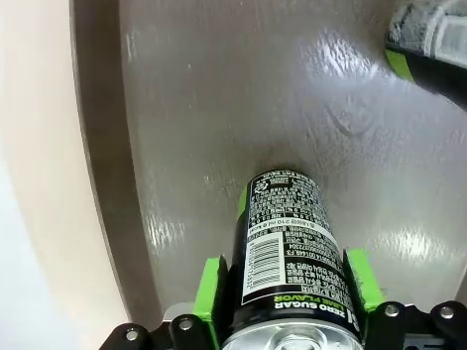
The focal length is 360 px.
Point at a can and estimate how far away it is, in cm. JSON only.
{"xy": [293, 340], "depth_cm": 9.8}
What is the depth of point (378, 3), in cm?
17.6
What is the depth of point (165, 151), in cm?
21.0
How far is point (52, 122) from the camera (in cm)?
20.4
